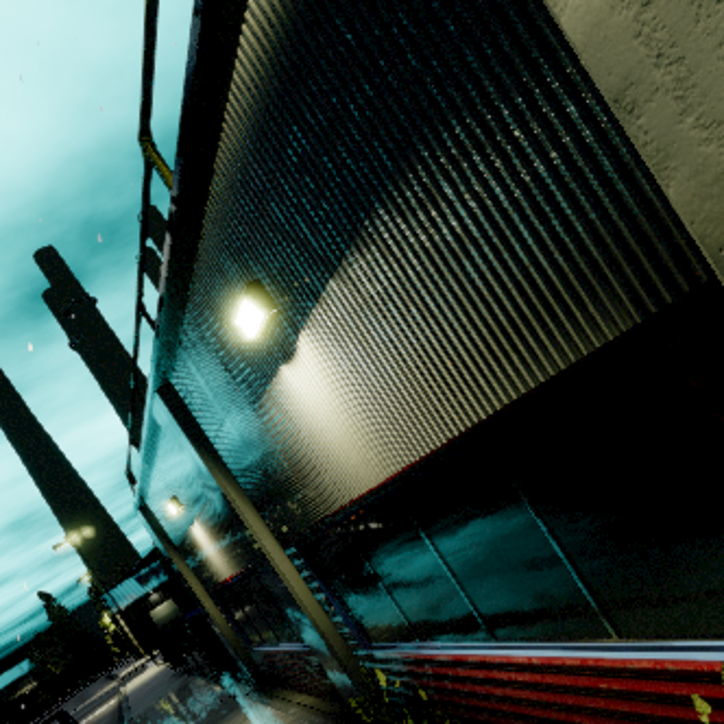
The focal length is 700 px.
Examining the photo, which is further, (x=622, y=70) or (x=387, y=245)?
(x=387, y=245)

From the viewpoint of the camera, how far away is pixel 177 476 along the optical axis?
11.4 meters

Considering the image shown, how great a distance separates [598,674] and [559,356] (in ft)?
7.15

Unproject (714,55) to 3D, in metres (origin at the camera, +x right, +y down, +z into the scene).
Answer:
(0.91, -0.77, 1.91)

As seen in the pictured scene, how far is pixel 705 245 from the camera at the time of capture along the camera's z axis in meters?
2.11

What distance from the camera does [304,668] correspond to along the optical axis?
11.0 m

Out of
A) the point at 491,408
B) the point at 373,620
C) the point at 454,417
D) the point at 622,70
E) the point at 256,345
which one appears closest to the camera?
the point at 622,70

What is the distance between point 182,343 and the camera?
7.59 m

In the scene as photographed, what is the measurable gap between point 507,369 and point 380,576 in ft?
12.2

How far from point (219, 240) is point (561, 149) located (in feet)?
11.2

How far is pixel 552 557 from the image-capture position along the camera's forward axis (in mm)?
4035

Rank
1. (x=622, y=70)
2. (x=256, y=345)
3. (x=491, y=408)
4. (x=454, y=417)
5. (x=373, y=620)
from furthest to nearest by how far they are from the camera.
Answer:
(x=373, y=620), (x=256, y=345), (x=454, y=417), (x=491, y=408), (x=622, y=70)

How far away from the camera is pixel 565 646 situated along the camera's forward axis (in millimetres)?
4222

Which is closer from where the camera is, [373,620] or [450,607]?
[450,607]

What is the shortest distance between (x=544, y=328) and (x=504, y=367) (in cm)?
39

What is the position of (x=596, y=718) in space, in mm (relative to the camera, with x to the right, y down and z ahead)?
(1551, 2352, 4189)

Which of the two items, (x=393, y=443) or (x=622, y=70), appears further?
(x=393, y=443)

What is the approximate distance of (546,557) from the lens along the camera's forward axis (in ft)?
13.4

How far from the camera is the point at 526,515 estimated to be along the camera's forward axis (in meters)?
4.07

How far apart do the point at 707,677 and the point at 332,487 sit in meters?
3.53

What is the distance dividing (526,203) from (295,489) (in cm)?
461

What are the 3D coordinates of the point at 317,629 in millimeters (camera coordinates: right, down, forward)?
(-543, 3280, 8131)

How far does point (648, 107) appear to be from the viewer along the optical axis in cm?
211
